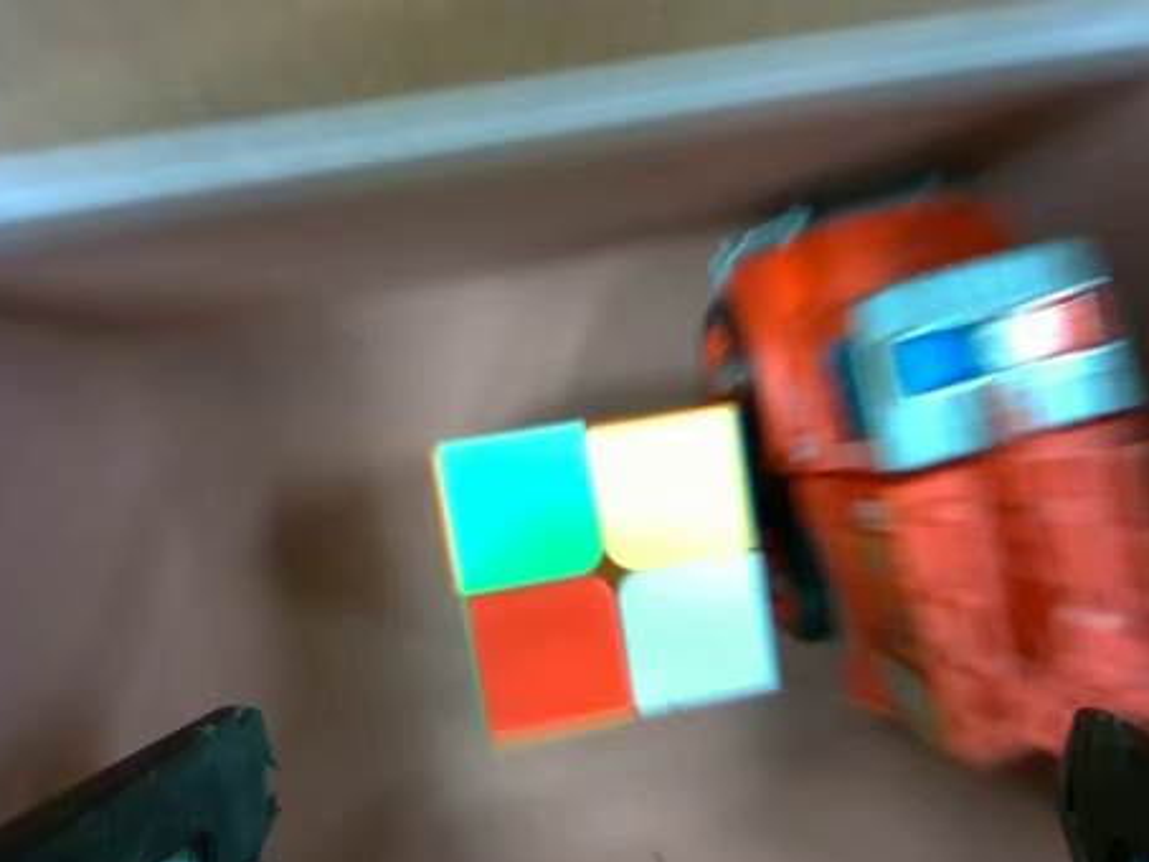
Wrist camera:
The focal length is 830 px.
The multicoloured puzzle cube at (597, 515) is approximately 1.7 in in width.
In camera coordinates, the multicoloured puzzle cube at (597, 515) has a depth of 4.7 in.
